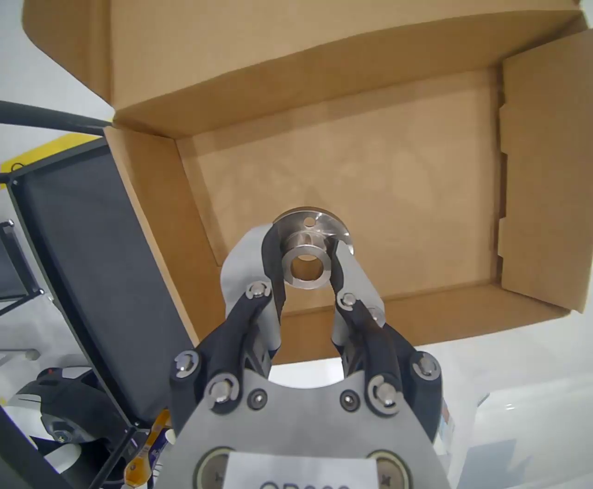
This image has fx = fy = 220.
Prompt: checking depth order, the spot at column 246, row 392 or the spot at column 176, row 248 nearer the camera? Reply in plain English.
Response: Of the spot at column 246, row 392 and the spot at column 176, row 248, the lower depth value goes to the spot at column 246, row 392.

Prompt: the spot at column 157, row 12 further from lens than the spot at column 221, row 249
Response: No.

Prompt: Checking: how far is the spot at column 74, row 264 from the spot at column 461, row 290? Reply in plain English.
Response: Straight-line distance, the spot at column 74, row 264 to the spot at column 461, row 290: 75.6 centimeters.

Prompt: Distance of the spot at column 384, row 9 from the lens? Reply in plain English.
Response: As far as I can tell, the spot at column 384, row 9 is 11.2 centimeters from the camera.

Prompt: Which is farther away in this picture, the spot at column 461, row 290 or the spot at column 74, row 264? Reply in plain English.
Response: Measured from the camera, the farther of the spot at column 461, row 290 and the spot at column 74, row 264 is the spot at column 74, row 264.

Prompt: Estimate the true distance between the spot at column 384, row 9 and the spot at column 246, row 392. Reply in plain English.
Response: Straight-line distance, the spot at column 384, row 9 to the spot at column 246, row 392: 19.1 centimeters.

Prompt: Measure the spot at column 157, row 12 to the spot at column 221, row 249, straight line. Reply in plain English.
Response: Straight-line distance, the spot at column 157, row 12 to the spot at column 221, row 249: 18.6 centimeters.

